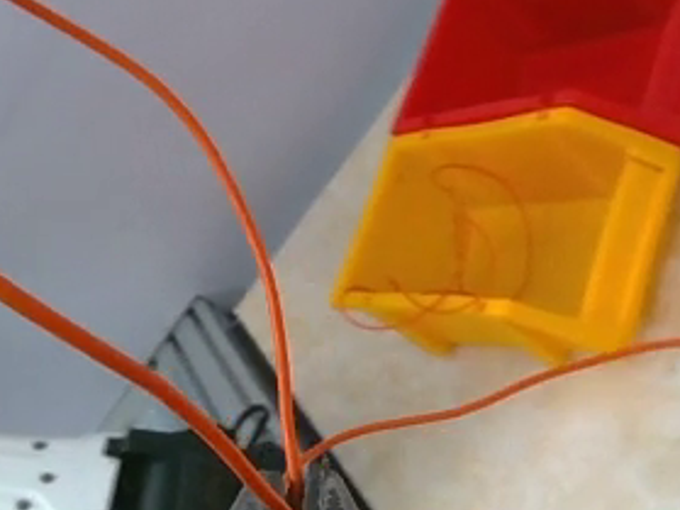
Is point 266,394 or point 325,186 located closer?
point 266,394

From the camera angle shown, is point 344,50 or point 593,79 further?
point 344,50

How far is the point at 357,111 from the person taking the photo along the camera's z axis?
84.1 cm

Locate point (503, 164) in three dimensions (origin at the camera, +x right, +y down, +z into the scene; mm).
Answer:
(97, -52, 579)

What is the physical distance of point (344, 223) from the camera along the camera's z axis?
0.755 m

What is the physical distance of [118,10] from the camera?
0.726 meters

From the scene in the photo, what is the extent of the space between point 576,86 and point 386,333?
0.669ft

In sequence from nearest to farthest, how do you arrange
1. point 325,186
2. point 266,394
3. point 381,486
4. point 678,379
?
point 678,379 → point 381,486 → point 266,394 → point 325,186

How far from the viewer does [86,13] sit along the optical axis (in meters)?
0.718

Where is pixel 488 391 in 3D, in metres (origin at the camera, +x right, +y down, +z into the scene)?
(0.089, 0.082, 0.568)

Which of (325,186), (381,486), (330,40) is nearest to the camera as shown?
(381,486)

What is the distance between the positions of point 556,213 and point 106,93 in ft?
1.191

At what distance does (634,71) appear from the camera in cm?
60.5

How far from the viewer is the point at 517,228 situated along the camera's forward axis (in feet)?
2.004

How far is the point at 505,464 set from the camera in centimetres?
53.3

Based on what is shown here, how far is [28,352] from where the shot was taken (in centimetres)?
80.7

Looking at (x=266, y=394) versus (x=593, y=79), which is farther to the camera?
(x=266, y=394)

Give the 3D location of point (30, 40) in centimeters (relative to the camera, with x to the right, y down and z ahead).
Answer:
(-22.6, -15.5, 71.1)

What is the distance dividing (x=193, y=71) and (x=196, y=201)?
0.360 ft

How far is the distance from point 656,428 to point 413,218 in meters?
0.206

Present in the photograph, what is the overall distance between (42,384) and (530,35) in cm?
49.4

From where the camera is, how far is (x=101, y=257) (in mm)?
803

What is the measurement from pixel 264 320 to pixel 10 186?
0.224 m
